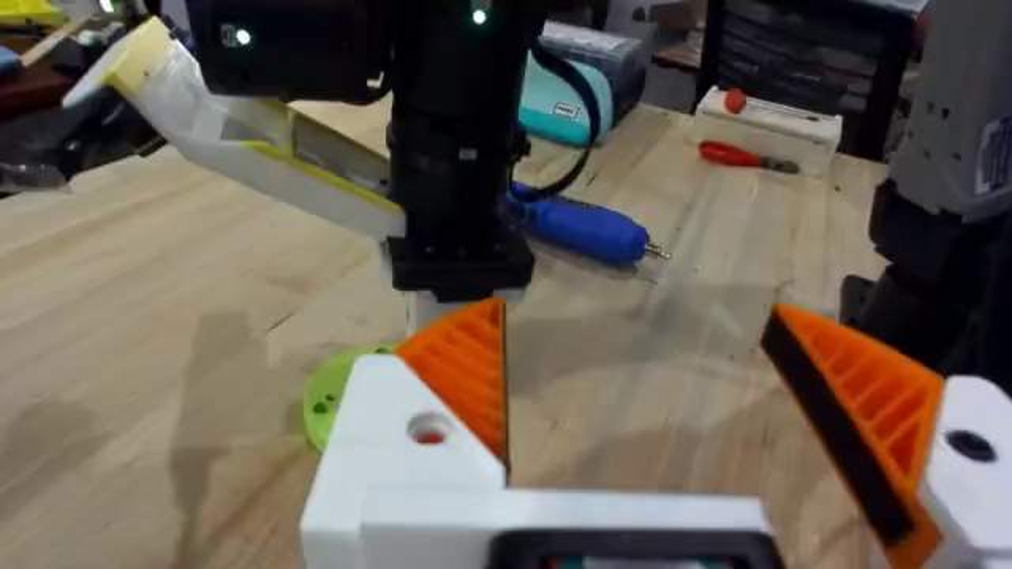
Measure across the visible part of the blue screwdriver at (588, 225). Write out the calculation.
True span ≈ 4.6 cm
Endpoints: (579, 254), (595, 206)
Span in the image = √((595 − 579)² + (254 − 206)²) = 51 px
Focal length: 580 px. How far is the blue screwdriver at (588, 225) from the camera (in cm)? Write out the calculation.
Depth = focal length × true span / span in the image = 580 × 4.6 / 51 = 52.3 cm
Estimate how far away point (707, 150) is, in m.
0.771
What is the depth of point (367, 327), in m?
0.425
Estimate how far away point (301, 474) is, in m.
0.319
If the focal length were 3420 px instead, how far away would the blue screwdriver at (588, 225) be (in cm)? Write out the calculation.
Depth = focal length × true span / span in the image = 3420 × 4.6 / 51 = 308.5 cm
